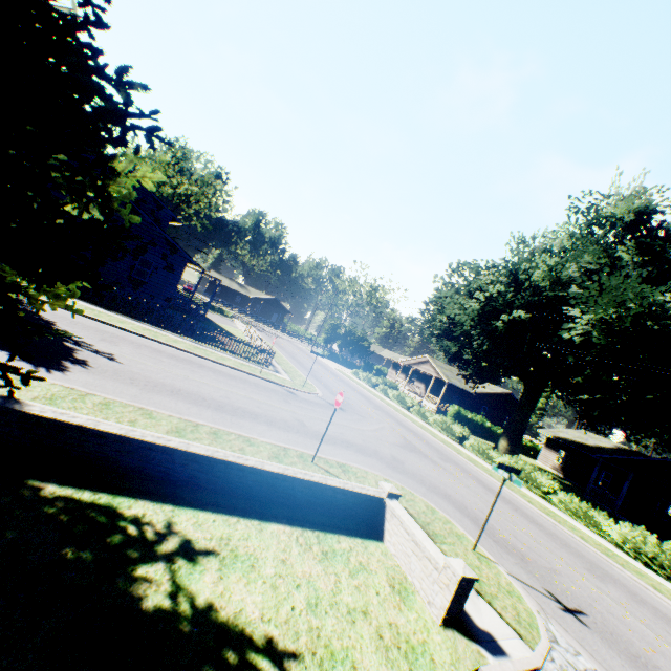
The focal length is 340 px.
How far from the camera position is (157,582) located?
4332 mm

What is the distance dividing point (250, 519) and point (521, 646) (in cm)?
543

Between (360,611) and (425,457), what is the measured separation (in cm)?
1304

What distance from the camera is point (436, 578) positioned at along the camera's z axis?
622cm

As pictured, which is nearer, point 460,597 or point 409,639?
point 409,639

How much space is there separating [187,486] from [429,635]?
4.87 m

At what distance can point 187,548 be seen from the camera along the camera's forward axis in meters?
5.06

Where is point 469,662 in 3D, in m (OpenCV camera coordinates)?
(2.10, 5.13, 5.27)

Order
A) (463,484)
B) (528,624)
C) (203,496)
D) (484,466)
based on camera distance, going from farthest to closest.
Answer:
(484,466) > (463,484) > (528,624) > (203,496)

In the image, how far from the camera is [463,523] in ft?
35.6

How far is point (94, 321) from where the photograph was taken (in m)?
15.5

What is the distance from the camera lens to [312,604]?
5.07 m

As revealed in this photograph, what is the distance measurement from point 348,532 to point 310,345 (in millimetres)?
64955

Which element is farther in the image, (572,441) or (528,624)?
(572,441)

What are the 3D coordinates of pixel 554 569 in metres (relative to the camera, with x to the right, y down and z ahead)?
(6.80, 7.28, 10.43)

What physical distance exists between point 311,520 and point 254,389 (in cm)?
944

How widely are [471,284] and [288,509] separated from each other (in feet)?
75.9

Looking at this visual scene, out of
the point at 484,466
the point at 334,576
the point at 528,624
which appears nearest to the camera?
the point at 334,576

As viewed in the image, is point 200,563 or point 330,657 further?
point 200,563

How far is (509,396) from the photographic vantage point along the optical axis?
4578cm

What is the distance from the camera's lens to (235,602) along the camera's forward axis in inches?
179

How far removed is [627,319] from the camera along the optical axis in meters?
17.0

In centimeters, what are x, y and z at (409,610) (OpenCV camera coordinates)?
(129, 480, 585)
